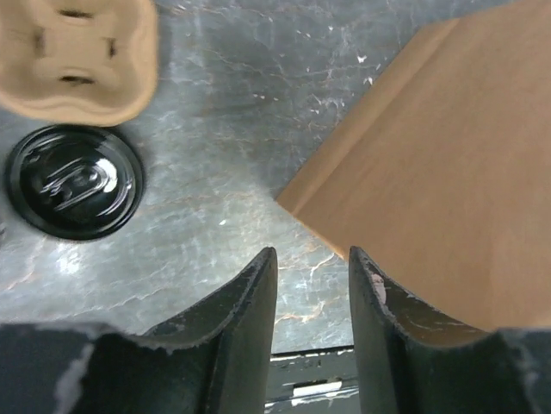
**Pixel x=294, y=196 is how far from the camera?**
36.8 cm

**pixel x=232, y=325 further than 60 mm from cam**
yes

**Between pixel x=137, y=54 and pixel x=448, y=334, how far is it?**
27.3 cm

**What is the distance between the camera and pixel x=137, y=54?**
26.9 cm

